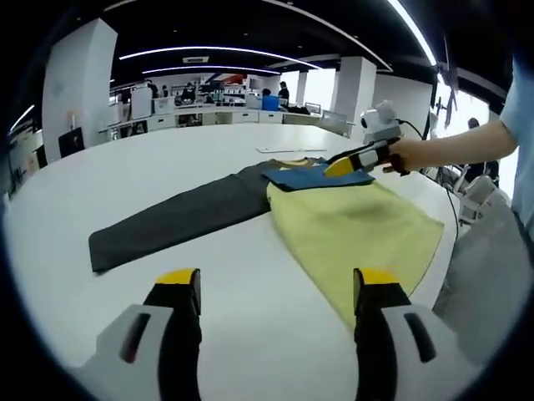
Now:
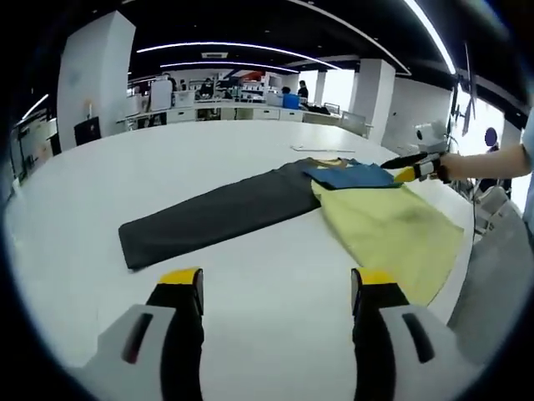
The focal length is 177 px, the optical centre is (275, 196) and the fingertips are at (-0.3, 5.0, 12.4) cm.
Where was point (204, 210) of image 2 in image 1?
[162, 216]
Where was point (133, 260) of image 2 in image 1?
[98, 265]
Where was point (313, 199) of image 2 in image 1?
[265, 202]
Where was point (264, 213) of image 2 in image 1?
[215, 217]
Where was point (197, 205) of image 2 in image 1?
[156, 212]
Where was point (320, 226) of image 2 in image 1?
[272, 229]
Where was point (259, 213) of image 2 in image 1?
[210, 217]
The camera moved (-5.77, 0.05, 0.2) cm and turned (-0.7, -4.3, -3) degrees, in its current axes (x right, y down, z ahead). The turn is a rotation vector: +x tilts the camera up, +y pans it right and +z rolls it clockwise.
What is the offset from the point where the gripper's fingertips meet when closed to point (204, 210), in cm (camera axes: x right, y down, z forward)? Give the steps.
In image 1: (162, 216)
Lens distortion: too large to triangulate
Depth by eye ≈ 24.3 cm
Right of the camera ≈ -10.3 cm
Down from the camera ≈ 2.0 cm
From the fingertips = (right, down, depth) - fingertips = (-10.3, 2.0, 24.3) - (-0.3, 5.0, 12.4) = (-10.0, -3.0, 11.9) cm
Would closing now pinch that exact spot? no
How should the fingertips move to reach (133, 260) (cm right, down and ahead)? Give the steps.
In image 1: (98, 265)
Lens distortion: too large to triangulate
Depth by eye ≈ 14.4 cm
Right of the camera ≈ -16.4 cm
Down from the camera ≈ 7.4 cm
From the fingertips = (right, down, depth) - fingertips = (-16.4, 7.4, 14.4) - (-0.3, 5.0, 12.4) = (-16.1, 2.4, 2.0) cm
Would closing now pinch that exact spot? no
